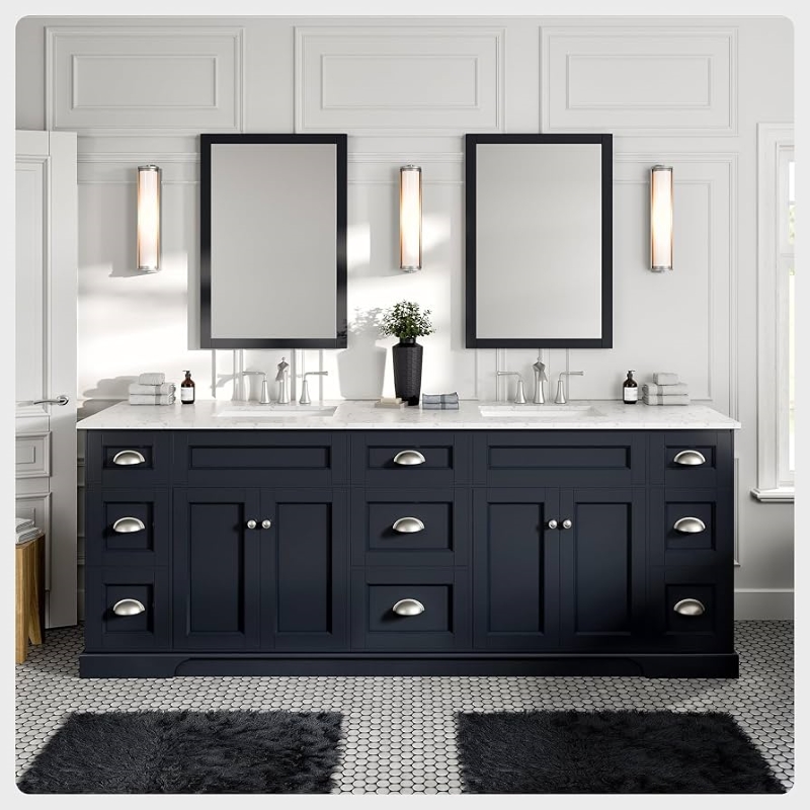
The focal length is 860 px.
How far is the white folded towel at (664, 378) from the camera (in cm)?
369.9
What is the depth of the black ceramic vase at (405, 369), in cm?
366.6
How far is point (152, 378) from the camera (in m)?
3.666
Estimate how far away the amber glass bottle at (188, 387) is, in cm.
373.6
